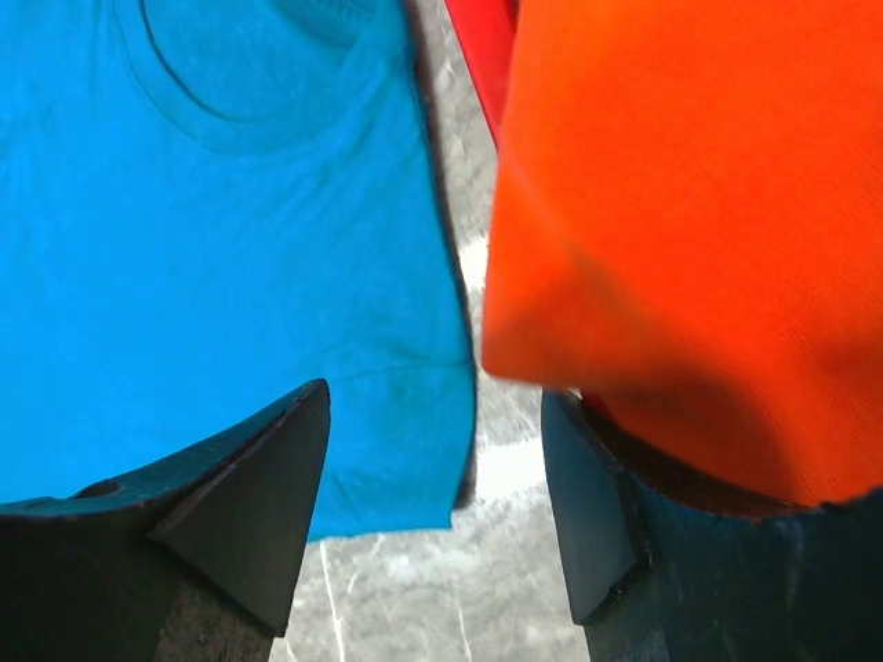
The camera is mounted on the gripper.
Operator: How much does the wrist need to advance for the fingertips to be even with the cloth at pixel [222, 233], in centimeters? Number only.
Robot: 12.4
Operator: On which side, left or right, of the fingers is the cloth at pixel [222, 233]?
Robot: left
